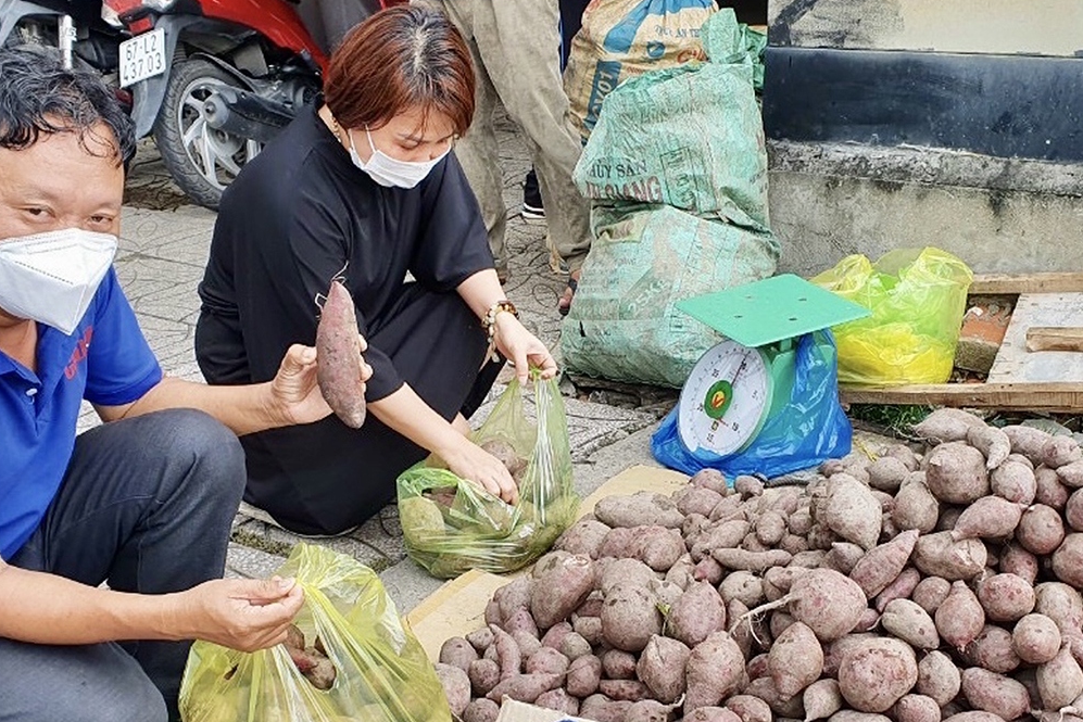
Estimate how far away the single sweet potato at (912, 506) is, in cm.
226.8
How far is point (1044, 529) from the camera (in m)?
2.172
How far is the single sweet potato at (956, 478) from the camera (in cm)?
222.9
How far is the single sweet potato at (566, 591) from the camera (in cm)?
247.1
